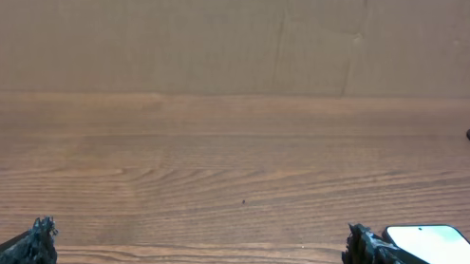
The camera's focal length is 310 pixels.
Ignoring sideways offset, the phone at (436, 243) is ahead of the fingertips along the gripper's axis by 0.15 m.
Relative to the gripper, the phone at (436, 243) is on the right.
